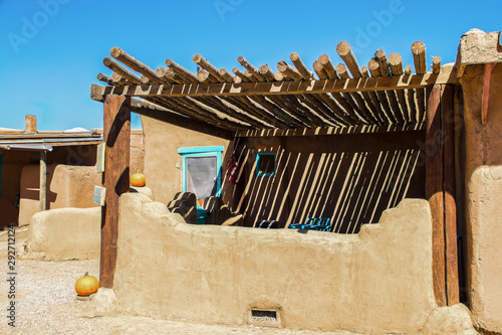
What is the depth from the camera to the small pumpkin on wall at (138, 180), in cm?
868.0
